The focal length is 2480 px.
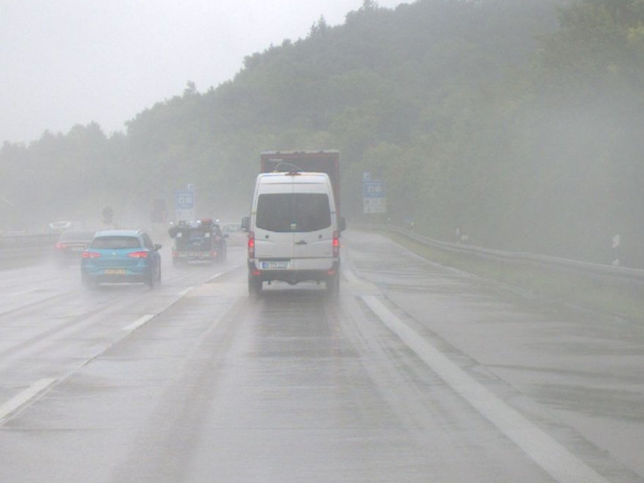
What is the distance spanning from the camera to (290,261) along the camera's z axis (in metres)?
51.9

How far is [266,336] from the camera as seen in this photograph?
51950mm

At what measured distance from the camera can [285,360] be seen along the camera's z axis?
51.8 metres

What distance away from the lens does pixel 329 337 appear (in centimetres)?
5206

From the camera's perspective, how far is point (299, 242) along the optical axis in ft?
170
